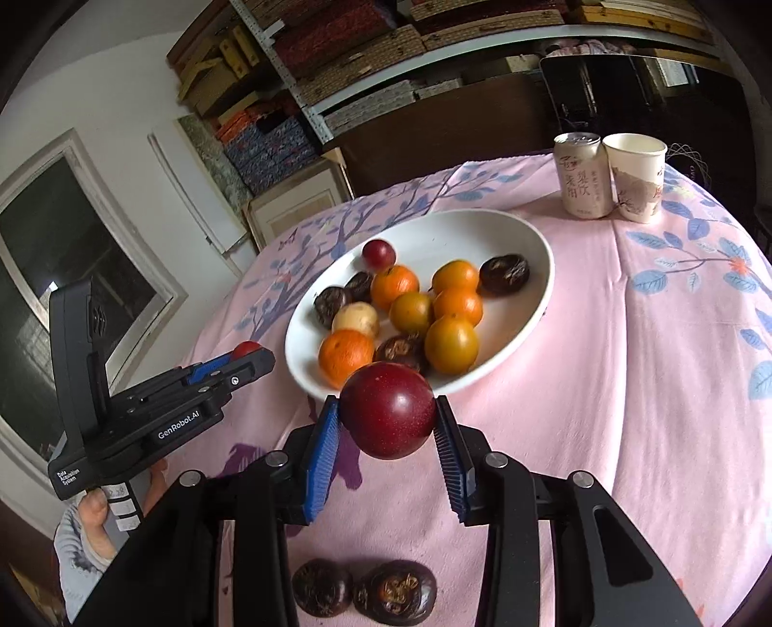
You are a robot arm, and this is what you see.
In a horizontally flipped copy of this photo, which side would the drink can at (580, 153) be on compared with the red fruit at (387, 401), left or right? -> Left.
Suppose the camera were aimed squarely at the orange fruit at (347, 349). Which way, right or left, should it pan to center the drink can at (580, 153)? -> Right.
Reading the picture as a north-up map, is the drink can at (580, 153) further north than the red fruit at (387, 401)? -> Yes.
